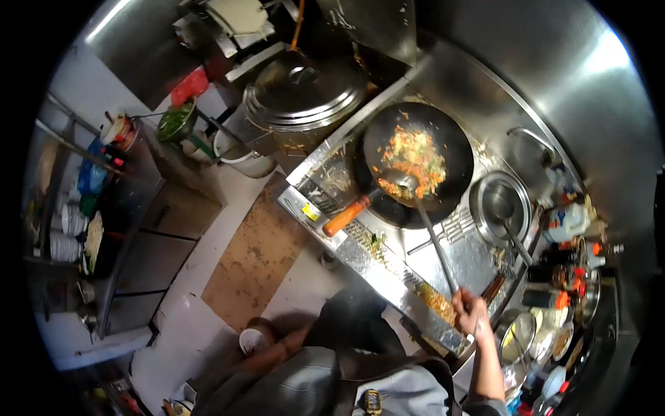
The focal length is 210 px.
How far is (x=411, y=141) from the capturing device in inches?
26.85

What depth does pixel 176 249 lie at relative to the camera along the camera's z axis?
1222 mm

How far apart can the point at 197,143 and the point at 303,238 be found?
3.830 feet

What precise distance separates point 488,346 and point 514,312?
416 millimetres

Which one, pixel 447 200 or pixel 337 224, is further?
pixel 447 200

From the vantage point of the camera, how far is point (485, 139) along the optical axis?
2.512ft

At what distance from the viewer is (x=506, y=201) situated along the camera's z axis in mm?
699

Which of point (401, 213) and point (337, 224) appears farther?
point (401, 213)

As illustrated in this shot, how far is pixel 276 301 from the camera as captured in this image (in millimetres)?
1433

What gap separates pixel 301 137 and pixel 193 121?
112.8 cm

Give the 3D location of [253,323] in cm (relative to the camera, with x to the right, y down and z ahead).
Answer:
(-72.2, 80.7, 141.5)

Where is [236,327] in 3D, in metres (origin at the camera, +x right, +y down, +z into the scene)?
(-0.908, 0.894, 1.431)

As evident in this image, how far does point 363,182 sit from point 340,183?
121 millimetres

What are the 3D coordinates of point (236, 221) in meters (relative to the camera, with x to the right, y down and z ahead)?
(-0.886, 0.015, 1.559)

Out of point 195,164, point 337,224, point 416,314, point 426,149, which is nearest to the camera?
point 337,224

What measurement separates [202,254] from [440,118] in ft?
6.182

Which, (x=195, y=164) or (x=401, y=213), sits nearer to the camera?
(x=401, y=213)

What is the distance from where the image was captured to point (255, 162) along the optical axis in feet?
4.842

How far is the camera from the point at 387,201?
61.6cm

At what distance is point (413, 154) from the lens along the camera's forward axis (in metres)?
0.699

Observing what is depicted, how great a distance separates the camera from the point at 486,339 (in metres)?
0.303

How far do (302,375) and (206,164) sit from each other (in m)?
1.889

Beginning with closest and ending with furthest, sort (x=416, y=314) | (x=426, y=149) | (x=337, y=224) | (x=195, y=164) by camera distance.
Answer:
1. (x=337, y=224)
2. (x=416, y=314)
3. (x=426, y=149)
4. (x=195, y=164)
